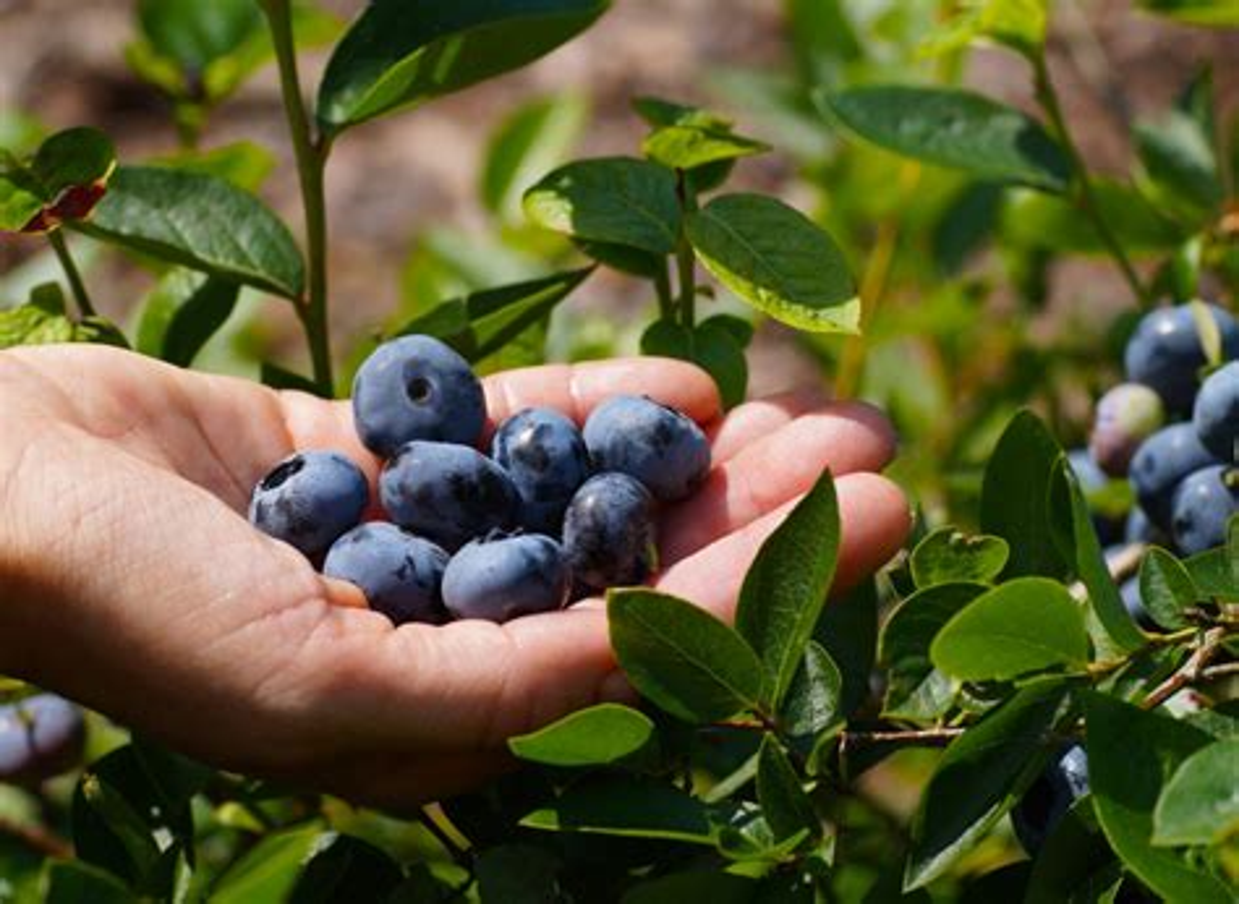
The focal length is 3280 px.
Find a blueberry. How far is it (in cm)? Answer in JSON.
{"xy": [448, 492], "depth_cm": 41.9}
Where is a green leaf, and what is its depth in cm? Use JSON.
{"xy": [952, 131], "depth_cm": 49.1}
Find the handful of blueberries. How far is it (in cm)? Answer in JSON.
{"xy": [474, 497], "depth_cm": 42.1}
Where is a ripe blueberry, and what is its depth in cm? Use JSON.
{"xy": [416, 395], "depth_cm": 42.6}
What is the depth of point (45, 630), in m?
0.39
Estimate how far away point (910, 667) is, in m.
0.38
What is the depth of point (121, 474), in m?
0.40
